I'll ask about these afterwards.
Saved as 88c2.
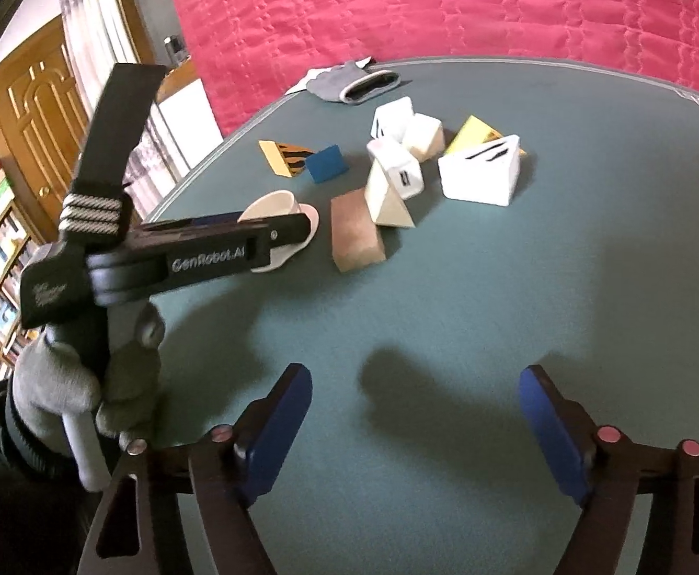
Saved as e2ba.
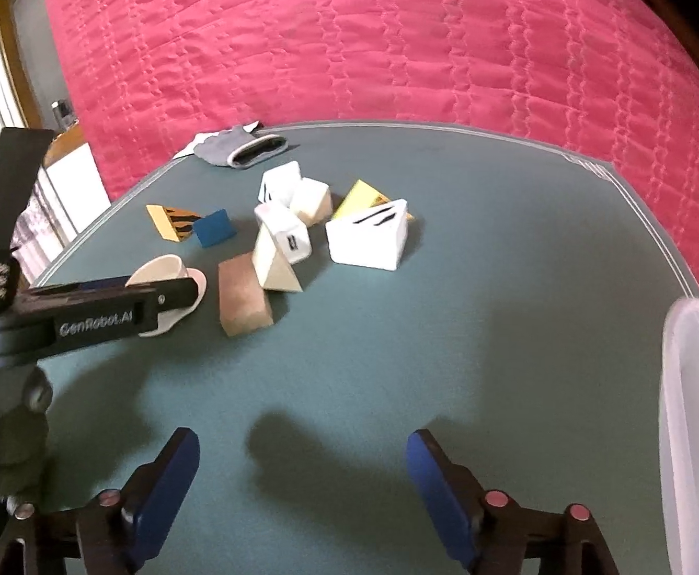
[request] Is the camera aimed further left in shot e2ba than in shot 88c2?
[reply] No.
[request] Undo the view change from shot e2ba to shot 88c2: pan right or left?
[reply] Right.
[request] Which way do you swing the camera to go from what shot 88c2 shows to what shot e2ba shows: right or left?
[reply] Right.
